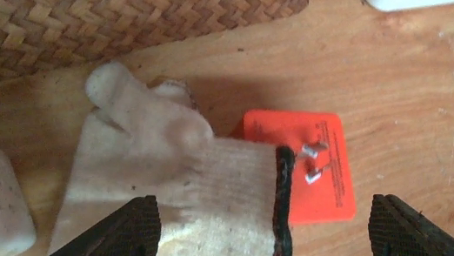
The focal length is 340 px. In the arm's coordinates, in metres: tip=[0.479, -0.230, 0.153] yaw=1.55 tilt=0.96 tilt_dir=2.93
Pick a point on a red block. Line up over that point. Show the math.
Red block: pixel (338, 193)
Where the gripper would land: (226, 236)
Gap right in the picture ≈ 0.060 m
Gap up in the picture ≈ 0.022 m
Picture right, in the arm's axes = (cos(yaw), sin(yaw)) = (cos(1.55), sin(1.55)) = (0.021, 1.000)
Picture up, in the arm's axes = (-sin(yaw), cos(yaw)) = (-1.000, 0.021)
Move = gap right × picture right + gap up × picture up = 0.060 × (0.021, 1.000) + 0.022 × (-1.000, 0.021) = (-0.021, 0.060) m
Target = tip + move = (0.479, -0.230) + (-0.021, 0.060) = (0.458, -0.170) m
Distance to move = √((-0.021)² + 0.060²) = 0.064 m
Lined up already (within 0.02 m)? 0.064 ≥ 0.02, so no
